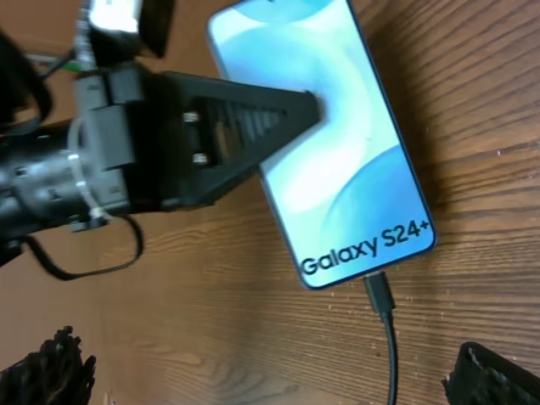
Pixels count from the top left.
How should I move — left/right, up/down — so the gripper aims at the phone?
A: 4 mm right; 68 mm up
B: 4 mm right; 68 mm down
A
what's the forward distance to the phone from the fingertips along the approach axis
A: 71 mm
B: 313 mm
C: 34 mm
D: 149 mm
D
